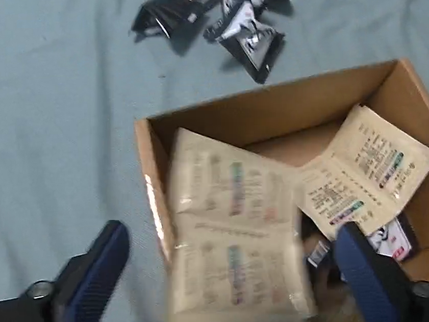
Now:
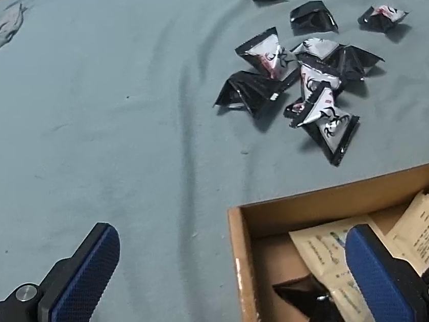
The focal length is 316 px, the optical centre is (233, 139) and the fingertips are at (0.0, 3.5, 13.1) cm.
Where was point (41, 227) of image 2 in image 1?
out of view
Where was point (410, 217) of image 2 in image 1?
[348, 131]
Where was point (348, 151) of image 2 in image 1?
[274, 69]
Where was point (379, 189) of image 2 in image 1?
[308, 101]
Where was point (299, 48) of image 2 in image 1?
out of view
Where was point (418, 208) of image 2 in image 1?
[355, 121]
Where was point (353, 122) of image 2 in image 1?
[278, 39]
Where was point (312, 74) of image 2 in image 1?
out of view
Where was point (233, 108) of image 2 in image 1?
[149, 34]
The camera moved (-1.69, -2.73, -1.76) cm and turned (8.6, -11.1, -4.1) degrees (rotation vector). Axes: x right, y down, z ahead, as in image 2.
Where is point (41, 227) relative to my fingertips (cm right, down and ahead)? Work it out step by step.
Same point in image 1: out of view, so can't triangulate
Estimated depth ≈ 26.2 cm
Right of the camera ≈ -19.0 cm
Down from the camera ≈ 8.7 cm
Offset = (right, down, depth) − fingertips = (-19.0, 8.7, 26.2) − (0.0, 3.5, 13.1) = (-19.0, 5.2, 13.1) cm
If I closed now, would that point be between the fingertips? no
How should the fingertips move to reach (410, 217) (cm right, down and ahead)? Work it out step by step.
Same point in image 1: (348, 131)
Lens distortion: too large to triangulate
Estimated depth ≈ 21.3 cm
Right of the camera ≈ 13.8 cm
Down from the camera ≈ 6.1 cm
Offset = (right, down, depth) − fingertips = (13.8, 6.1, 21.3) − (0.0, 3.5, 13.1) = (13.8, 2.6, 8.2) cm
If I closed now, would that point be between the fingertips? no
